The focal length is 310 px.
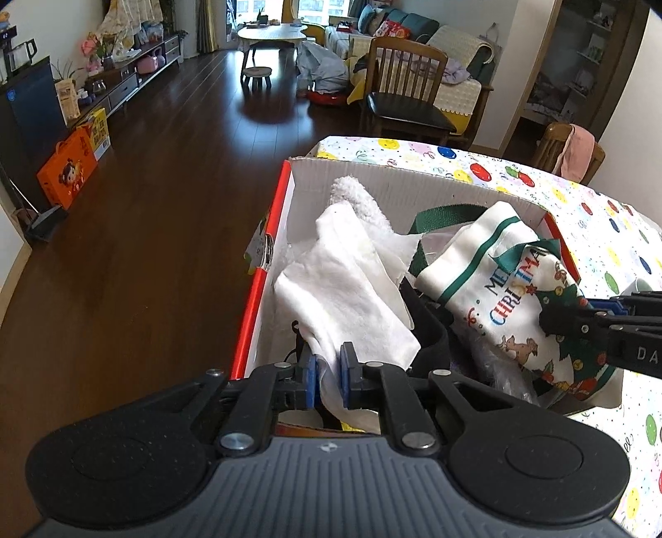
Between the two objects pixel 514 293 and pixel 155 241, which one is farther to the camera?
pixel 155 241

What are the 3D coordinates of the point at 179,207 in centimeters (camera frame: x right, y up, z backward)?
(-71.4, 33.1, -135.0)

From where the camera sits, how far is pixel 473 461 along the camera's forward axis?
0.048m

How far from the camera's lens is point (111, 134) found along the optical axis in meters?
1.783

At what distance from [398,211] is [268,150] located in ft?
5.334

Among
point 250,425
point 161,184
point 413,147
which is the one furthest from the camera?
point 161,184

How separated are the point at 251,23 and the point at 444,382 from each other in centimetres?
404.9

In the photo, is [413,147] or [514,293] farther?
[413,147]

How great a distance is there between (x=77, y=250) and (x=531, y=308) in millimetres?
1652

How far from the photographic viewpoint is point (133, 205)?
1.336m

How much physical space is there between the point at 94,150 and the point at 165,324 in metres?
1.486

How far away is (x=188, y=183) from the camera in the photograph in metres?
1.463

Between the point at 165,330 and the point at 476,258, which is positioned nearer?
the point at 476,258

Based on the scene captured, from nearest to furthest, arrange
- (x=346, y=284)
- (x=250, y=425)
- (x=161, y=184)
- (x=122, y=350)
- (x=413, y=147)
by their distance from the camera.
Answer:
1. (x=250, y=425)
2. (x=346, y=284)
3. (x=413, y=147)
4. (x=122, y=350)
5. (x=161, y=184)

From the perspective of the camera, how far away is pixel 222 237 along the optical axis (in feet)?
4.122

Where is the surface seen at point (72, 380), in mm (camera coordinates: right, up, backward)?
(-932, -382, -795)

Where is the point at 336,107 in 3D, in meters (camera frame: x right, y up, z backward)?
(0.069, 1.300, -2.153)

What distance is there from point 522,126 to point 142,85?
3.768 metres

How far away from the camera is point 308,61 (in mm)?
1897

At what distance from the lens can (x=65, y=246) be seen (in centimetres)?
113.3

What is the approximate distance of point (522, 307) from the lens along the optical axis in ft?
0.582

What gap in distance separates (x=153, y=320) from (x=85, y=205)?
0.975 meters

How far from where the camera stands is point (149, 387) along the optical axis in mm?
848
